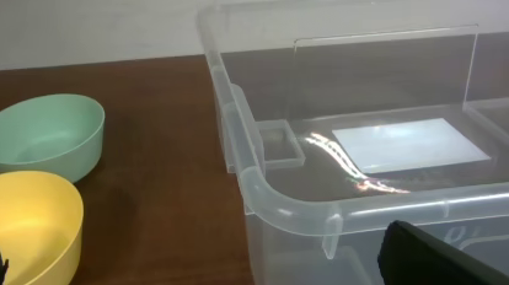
Suppose the image is mirrored so that its top and bottom trade places. Is the yellow bowl located at column 26, row 202 then on the left or right side? Format: JSON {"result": "left"}
Pushing it away from the image centre, which direction does the yellow bowl located at column 26, row 202 go: left or right? Format: JSON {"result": "left"}
